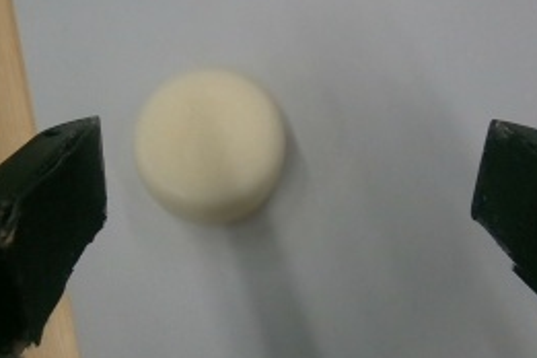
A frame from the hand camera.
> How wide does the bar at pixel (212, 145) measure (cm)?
Around 6.2 cm.
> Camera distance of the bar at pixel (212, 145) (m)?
Around 0.179 m.
